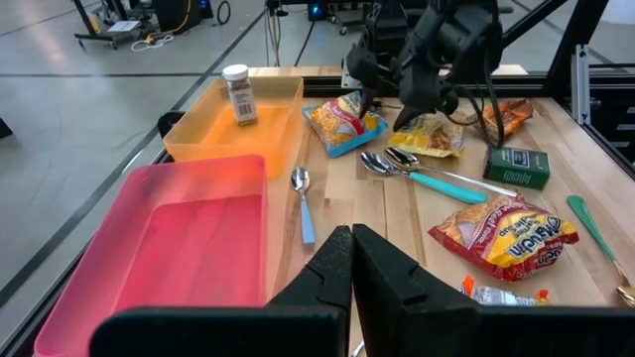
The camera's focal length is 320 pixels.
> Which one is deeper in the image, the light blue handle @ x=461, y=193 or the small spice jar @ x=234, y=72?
The small spice jar
